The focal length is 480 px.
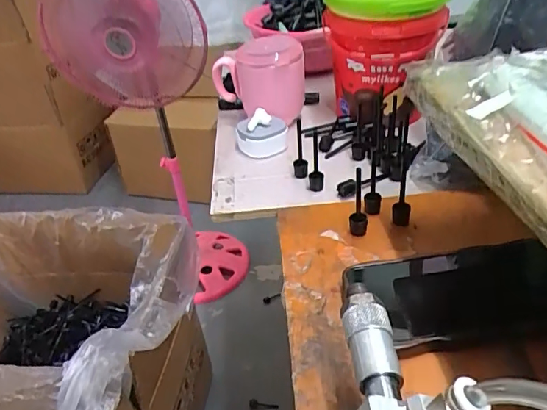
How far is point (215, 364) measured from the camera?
1194mm

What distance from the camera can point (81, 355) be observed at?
58.3cm

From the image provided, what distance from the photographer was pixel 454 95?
11.84 inches

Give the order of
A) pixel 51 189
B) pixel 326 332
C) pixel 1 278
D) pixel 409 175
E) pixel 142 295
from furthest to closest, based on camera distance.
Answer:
1. pixel 51 189
2. pixel 1 278
3. pixel 142 295
4. pixel 409 175
5. pixel 326 332

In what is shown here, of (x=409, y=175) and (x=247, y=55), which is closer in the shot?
(x=409, y=175)

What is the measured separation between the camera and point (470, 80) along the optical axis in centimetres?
30.0

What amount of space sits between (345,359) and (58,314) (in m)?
0.89

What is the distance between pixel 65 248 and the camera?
39.42 inches

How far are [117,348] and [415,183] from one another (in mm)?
416

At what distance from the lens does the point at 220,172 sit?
1.682ft

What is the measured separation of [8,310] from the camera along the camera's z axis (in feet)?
3.38

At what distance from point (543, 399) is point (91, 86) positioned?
42.33 inches

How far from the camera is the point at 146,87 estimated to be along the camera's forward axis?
3.607 ft

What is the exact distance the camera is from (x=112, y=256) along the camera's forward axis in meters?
0.99

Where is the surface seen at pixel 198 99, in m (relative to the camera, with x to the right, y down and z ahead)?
(-0.227, -0.318, 1.447)

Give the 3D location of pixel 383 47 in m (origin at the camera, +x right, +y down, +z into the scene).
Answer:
(0.114, -0.163, 0.496)

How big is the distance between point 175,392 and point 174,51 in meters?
0.73

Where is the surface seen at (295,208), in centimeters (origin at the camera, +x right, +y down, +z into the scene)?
(2.0, 0.3, 45.3)

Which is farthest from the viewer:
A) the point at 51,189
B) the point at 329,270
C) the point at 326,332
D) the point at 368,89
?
the point at 51,189

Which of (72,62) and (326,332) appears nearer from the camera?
(326,332)

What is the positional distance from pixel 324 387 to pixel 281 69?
0.35 meters

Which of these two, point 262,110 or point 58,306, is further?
point 58,306

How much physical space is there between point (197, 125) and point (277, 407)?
2.844 ft
